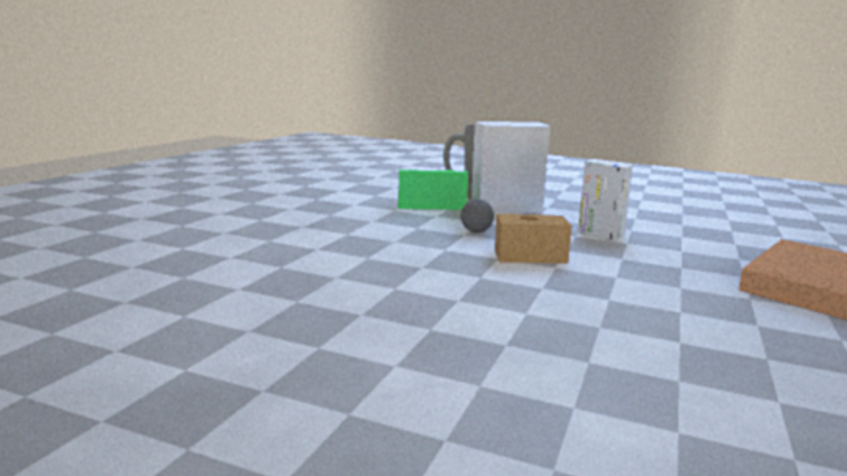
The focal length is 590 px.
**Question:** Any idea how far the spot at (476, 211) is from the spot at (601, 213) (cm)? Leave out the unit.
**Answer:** 14.7

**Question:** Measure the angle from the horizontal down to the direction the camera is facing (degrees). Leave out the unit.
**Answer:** 18

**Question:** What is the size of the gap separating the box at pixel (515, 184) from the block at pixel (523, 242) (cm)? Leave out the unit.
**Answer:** 14.1

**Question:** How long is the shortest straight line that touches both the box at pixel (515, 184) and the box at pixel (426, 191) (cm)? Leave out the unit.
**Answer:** 0.7

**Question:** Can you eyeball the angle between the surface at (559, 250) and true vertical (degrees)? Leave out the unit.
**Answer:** 0

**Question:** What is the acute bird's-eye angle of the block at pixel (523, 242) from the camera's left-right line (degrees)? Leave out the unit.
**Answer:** 1

